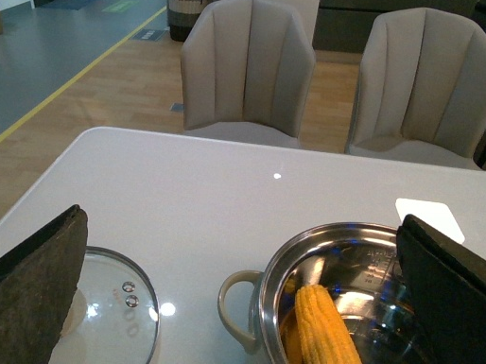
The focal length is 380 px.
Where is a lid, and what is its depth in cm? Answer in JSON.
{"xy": [117, 328], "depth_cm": 44.8}
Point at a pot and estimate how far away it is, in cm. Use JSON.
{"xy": [349, 257], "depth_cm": 40.7}
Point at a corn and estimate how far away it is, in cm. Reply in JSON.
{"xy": [325, 339], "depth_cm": 32.5}
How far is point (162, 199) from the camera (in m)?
0.676
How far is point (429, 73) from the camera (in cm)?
130.8
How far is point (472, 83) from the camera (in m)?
1.255
